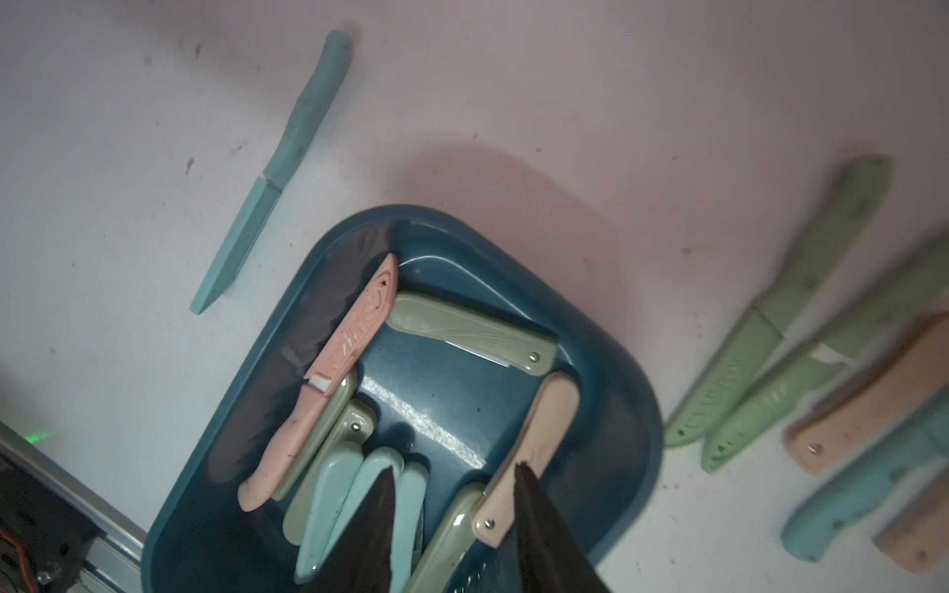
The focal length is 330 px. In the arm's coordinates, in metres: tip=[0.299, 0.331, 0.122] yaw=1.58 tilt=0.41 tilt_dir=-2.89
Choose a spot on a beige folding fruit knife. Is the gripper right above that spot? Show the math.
Beige folding fruit knife: pixel (543, 426)
Spot straight below the gripper: (481, 373)
Error right in the image ~ 0.036 m
Error up in the image ~ -0.023 m
Image right, in the arm's axes = (cos(yaw), sin(yaw)) = (cos(1.58), sin(1.58)) = (-0.009, 1.000)
Image up, in the arm's axes = (-sin(yaw), cos(yaw)) = (-1.000, -0.009)
Move = error right * image right + error up * image up = 0.036 * (-0.009, 1.000) + (-0.023) * (-1.000, -0.009) = (0.023, 0.036) m
Goal = tip + move = (0.299, 0.331) + (0.023, 0.036) = (0.322, 0.367) m
Length of the move = sqrt(0.023**2 + 0.036**2) = 0.043 m
Lined up (within 0.02 m)? 0.043 >= 0.02, so no
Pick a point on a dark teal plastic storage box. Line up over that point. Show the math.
Dark teal plastic storage box: pixel (442, 395)
Spot straight below the gripper: (481, 373)
Error right in the image ~ -0.024 m
Error up in the image ~ -0.015 m
Image right, in the arm's axes = (cos(yaw), sin(yaw)) = (cos(1.58), sin(1.58)) = (-0.009, 1.000)
Image up, in the arm's axes = (-sin(yaw), cos(yaw)) = (-1.000, -0.009)
Move = error right * image right + error up * image up = -0.024 * (-0.009, 1.000) + (-0.015) * (-1.000, -0.009) = (0.015, -0.024) m
Goal = tip + move = (0.299, 0.331) + (0.015, -0.024) = (0.314, 0.307) m
Length of the move = sqrt(0.015**2 + (-0.024)**2) = 0.028 m
Lined up already (within 0.02 m)? 0.028 >= 0.02, so no
